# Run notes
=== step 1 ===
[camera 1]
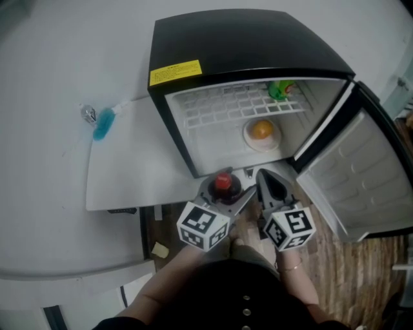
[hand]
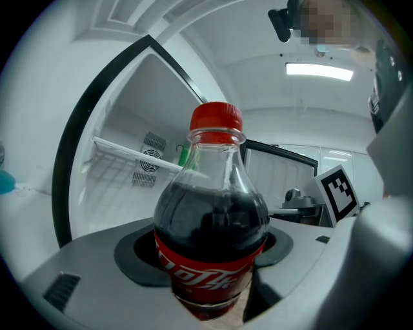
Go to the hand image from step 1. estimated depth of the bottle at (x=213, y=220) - 7.1 centimeters
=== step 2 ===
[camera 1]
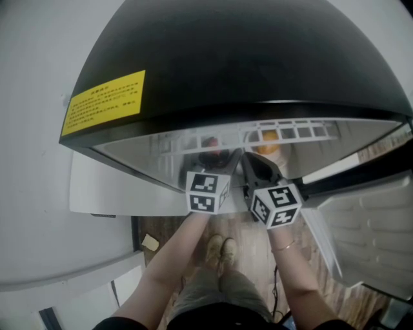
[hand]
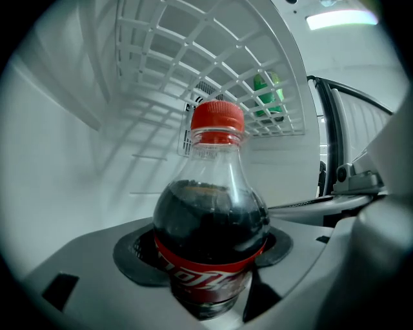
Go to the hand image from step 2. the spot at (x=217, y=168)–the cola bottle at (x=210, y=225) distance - 5.2 centimeters
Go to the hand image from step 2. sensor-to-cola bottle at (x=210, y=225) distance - 7.2 centimeters
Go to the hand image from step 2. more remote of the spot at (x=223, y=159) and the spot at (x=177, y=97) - the spot at (x=177, y=97)
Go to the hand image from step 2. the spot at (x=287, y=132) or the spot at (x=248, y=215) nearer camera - the spot at (x=248, y=215)
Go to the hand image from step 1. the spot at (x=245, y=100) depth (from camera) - 219.1 centimeters
